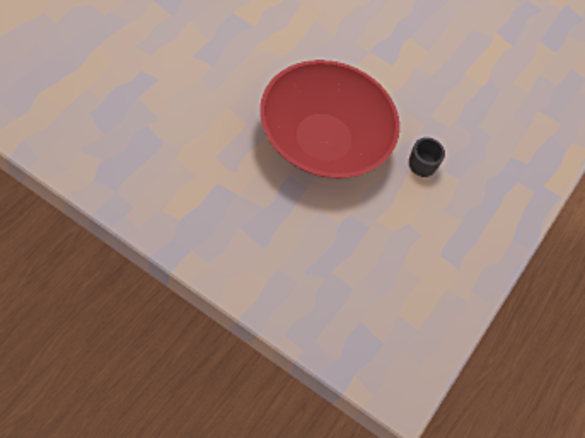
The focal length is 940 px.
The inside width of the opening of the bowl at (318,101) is 12.9 centimetres.
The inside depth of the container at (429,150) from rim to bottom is 2.2 centimetres.
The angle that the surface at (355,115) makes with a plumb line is 54°.
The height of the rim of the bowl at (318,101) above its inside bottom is 3.6 centimetres.
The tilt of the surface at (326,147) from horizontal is 0°.
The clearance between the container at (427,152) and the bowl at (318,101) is 2.1 centimetres.
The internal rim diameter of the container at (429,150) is 2.7 centimetres.
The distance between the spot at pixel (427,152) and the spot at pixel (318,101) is 12.2 centimetres.
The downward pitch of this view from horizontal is 60°.
